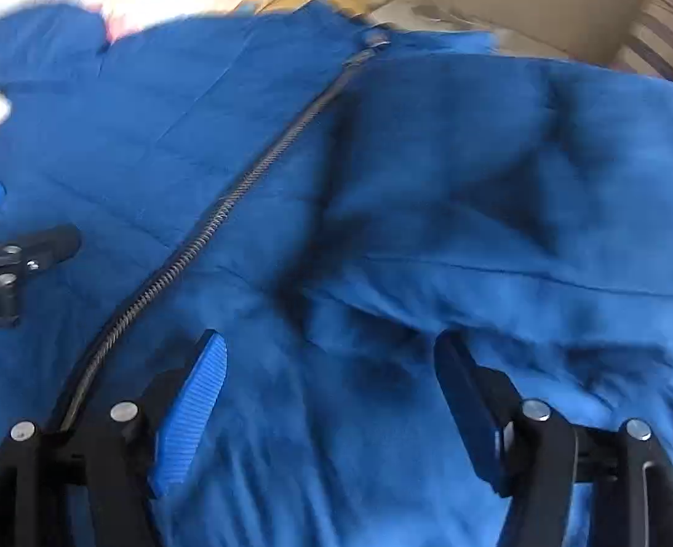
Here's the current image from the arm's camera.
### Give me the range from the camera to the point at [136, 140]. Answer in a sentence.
The z-distance from the camera to the point at [136, 140] is 19.0 centimeters.

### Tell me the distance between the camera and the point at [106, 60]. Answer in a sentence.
Seen from the camera, the point at [106, 60] lies at a depth of 24.6 centimeters.

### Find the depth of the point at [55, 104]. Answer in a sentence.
The point at [55, 104] appears at a camera distance of 21.1 centimeters.

